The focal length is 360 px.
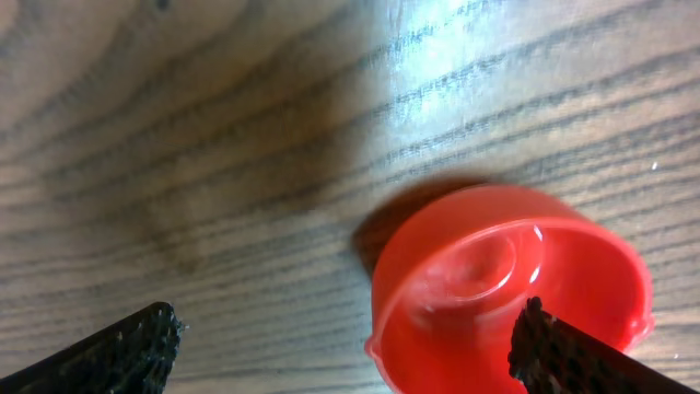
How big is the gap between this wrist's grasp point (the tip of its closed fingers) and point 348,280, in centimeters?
1.9

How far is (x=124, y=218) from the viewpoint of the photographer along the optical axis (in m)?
0.103

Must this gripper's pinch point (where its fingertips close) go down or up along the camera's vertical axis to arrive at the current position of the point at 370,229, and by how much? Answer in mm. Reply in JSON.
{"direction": "up", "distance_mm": 24}

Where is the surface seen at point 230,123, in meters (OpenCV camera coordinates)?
(-0.032, -0.020, 0.095)

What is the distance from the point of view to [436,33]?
0.294 feet

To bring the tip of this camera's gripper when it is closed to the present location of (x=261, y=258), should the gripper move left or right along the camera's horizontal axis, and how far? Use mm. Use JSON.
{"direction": "left", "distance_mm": 26}

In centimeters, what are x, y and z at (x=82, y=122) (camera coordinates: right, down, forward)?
(-7.1, -2.0, 9.3)

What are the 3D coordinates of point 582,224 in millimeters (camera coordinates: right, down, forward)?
(47, 6, 71)

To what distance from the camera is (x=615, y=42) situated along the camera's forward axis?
0.301 ft

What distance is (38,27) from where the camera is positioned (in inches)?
3.38

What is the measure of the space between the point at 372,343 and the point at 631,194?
3.55 inches

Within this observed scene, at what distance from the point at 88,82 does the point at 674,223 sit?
0.571 feet

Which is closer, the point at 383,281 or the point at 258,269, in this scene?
the point at 383,281

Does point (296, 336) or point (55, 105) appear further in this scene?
point (296, 336)

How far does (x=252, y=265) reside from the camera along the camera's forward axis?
109mm

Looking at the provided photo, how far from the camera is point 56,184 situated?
99mm

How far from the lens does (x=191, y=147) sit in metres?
0.097

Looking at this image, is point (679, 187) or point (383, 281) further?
point (679, 187)

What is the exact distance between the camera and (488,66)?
9.3cm

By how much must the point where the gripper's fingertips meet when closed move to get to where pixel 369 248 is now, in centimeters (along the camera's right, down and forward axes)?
(0.6, -1.8, 1.4)

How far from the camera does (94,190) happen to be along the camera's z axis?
0.100 metres

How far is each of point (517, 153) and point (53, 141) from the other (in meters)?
0.128

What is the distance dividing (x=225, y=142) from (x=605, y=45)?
10.4 cm

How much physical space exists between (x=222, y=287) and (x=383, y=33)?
88mm

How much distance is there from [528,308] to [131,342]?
0.323 feet
